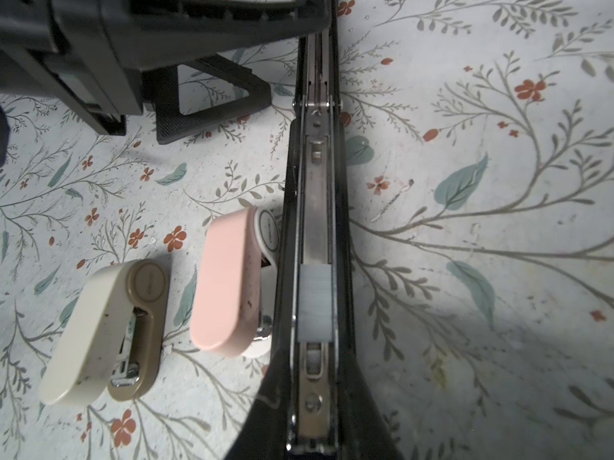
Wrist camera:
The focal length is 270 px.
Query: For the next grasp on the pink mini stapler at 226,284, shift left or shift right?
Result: Left.
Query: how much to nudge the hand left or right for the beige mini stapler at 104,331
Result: 9.7 cm to the left.
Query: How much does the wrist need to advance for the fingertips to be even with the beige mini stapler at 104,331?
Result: 3.0 cm.
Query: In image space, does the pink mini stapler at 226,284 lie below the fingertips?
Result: No.
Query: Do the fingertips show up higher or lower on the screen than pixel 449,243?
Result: Lower.
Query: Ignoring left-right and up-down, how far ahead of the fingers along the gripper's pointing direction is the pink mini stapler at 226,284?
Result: 2.5 cm.
